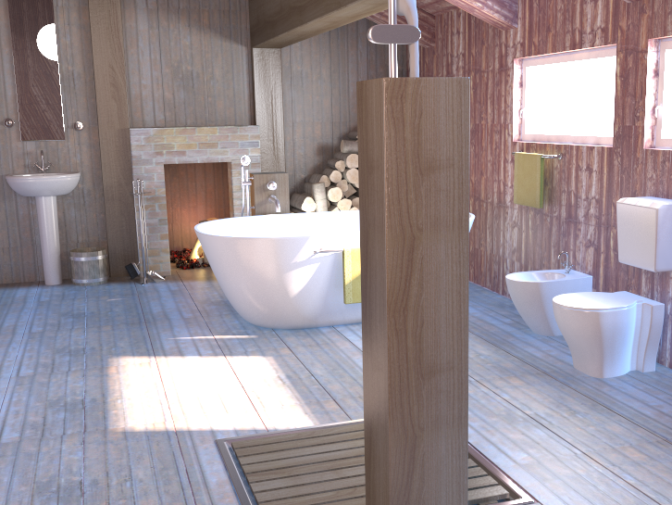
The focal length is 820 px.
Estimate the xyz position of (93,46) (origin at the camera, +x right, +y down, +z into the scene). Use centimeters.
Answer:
(-205, -173, 706)

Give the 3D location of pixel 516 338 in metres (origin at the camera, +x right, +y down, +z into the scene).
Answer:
(1.12, 0.53, 5.03)

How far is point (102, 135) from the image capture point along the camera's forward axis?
23.6ft

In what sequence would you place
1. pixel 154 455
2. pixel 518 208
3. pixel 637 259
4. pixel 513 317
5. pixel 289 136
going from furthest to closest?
pixel 289 136 → pixel 518 208 → pixel 513 317 → pixel 637 259 → pixel 154 455

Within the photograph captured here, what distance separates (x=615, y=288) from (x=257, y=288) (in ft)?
7.17

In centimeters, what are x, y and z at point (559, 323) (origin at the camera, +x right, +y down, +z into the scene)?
(118, 38, 429)

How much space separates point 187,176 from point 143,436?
5334 mm

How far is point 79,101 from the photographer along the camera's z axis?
23.6ft

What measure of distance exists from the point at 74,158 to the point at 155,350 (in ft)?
9.45

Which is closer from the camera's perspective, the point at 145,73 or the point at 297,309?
the point at 297,309

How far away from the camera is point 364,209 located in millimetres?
2491

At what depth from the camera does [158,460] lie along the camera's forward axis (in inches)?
134

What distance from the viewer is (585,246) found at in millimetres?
5093

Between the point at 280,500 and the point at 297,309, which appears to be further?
the point at 297,309

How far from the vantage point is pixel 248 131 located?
24.3 ft

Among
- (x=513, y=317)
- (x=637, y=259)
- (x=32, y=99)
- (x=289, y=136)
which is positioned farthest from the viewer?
(x=289, y=136)

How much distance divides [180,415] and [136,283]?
3380 mm

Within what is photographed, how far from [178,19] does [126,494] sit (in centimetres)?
517

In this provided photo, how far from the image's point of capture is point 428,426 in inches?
95.9

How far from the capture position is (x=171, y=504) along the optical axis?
300 centimetres

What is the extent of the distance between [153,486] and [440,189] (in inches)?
66.0

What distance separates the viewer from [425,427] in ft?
7.99

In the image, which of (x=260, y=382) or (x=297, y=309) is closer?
(x=260, y=382)
